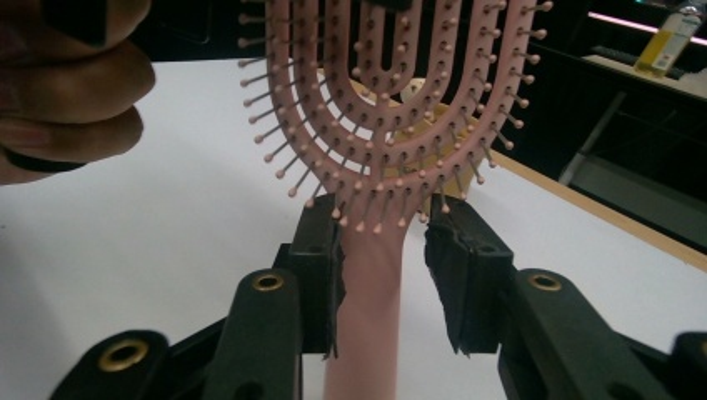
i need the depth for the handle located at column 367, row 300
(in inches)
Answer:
3.7 in
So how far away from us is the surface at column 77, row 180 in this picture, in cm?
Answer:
25.0 cm
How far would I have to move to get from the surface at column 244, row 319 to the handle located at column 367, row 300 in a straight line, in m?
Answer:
0.043 m
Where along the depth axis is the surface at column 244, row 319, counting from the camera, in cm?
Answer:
5.6 cm
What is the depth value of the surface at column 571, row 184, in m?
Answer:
1.666 m
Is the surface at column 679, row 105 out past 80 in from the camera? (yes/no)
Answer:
no
